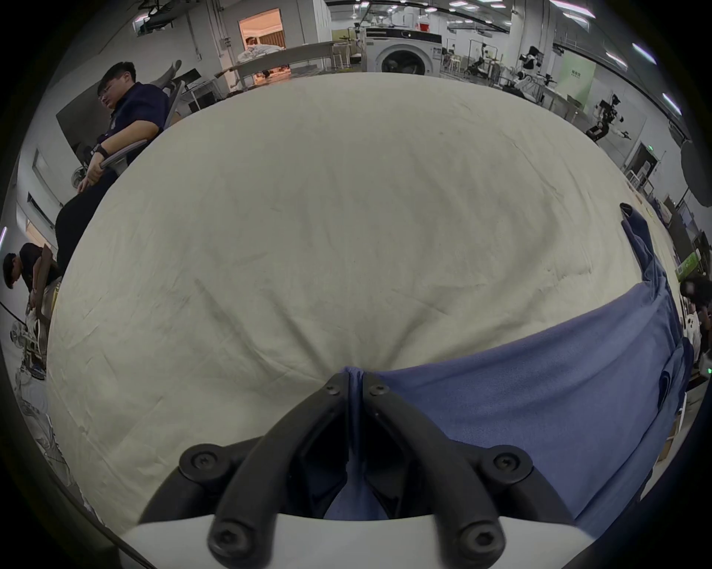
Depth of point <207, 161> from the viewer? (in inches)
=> 8.1 inches
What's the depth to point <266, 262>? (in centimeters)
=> 13.0 centimeters
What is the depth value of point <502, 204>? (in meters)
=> 0.145 meters
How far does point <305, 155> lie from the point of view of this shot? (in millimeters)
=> 179 millimeters
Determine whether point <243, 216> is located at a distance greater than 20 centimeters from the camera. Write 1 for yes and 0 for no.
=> 0
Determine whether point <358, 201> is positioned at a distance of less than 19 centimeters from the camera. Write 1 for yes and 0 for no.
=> 1
